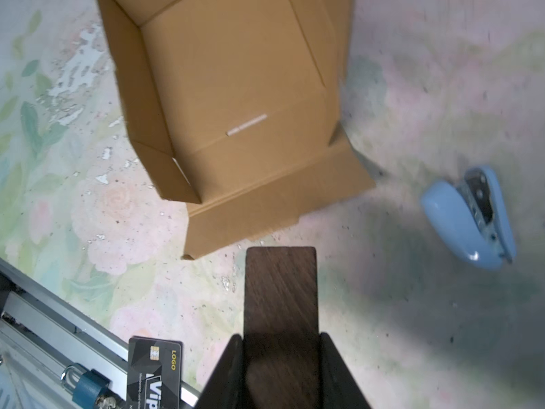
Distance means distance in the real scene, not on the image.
how far is it point (x=99, y=266) to point (x=341, y=126)
Tell me briefly.
Around 261 millimeters, point to point.

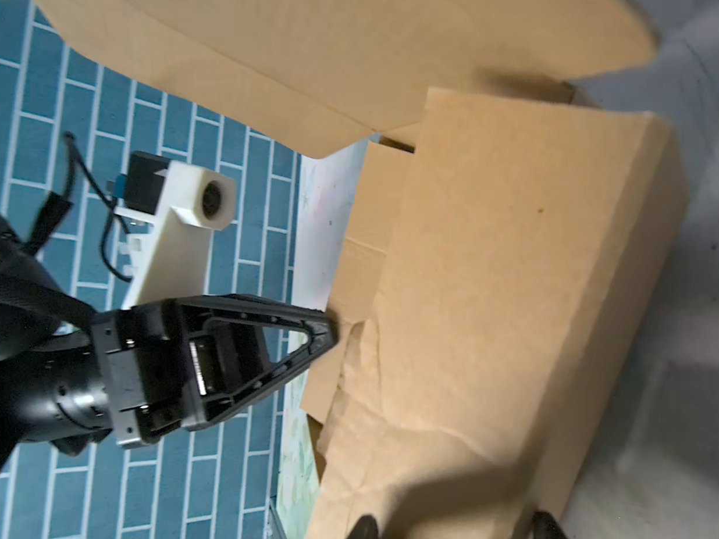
how far is it point (x=164, y=256) to point (x=496, y=331)
Tell me briefly.
Around 212 millimeters, point to point.

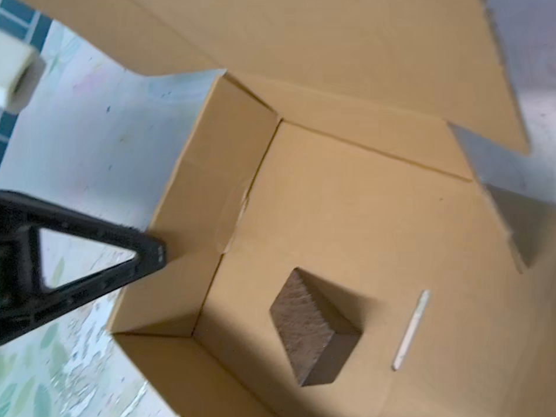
how far is it point (x=528, y=263) to point (x=41, y=173)
Tell me briefly.
Around 532 millimeters, point to point.

